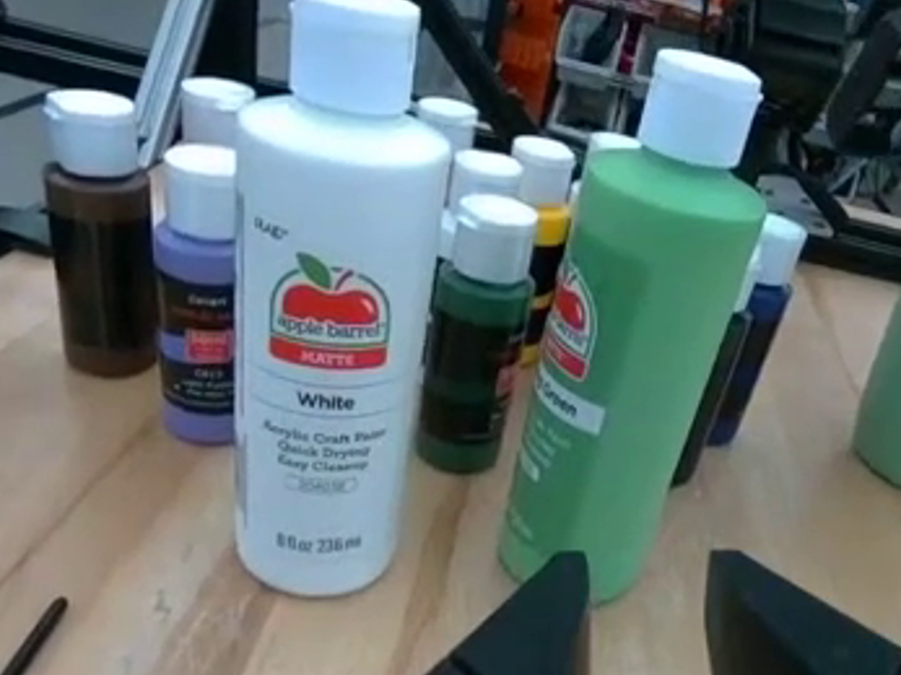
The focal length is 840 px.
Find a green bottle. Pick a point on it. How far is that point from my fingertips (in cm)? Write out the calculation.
Where the fingertips would meet: at (643, 585), depth ~ 10.9 cm
Green bottle: at (666, 232), depth ~ 20.3 cm
Ahead = object depth - fingertip depth = 20.3 - 10.9 = 9.4 cm
Right of the fingertips ~ 1.5 cm
Down from the fingertips ~ -6.9 cm
Straight-line distance = sqrt(ahead**2 + right**2 + down**2) = sqrt(9.4**2 + 1.5**2 + (-6.9)**2) = 11.8 cm
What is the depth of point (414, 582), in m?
0.268
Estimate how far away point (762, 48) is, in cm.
52.7
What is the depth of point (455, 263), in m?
0.279
